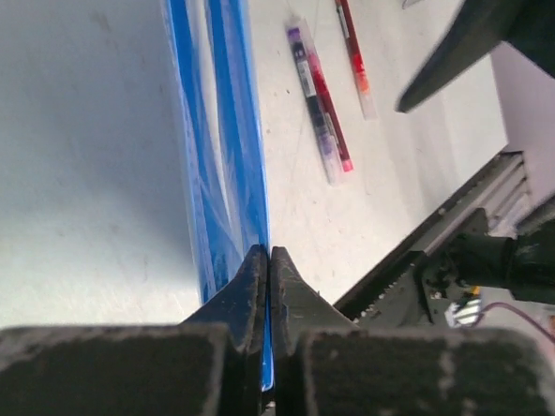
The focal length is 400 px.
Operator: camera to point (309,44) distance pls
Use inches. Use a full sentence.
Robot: In camera coordinates, point (309,44) has a depth of 14.1 inches.
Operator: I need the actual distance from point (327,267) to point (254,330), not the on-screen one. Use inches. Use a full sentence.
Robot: The actual distance between point (327,267) and point (254,330) is close to 11.7 inches.
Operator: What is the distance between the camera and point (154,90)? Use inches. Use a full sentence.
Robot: From the viewpoint of this photo, point (154,90) is 10.3 inches away.
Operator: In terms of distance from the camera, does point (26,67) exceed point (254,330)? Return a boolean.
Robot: True
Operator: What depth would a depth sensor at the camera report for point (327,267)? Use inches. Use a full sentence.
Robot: The camera sees point (327,267) at a depth of 14.5 inches.
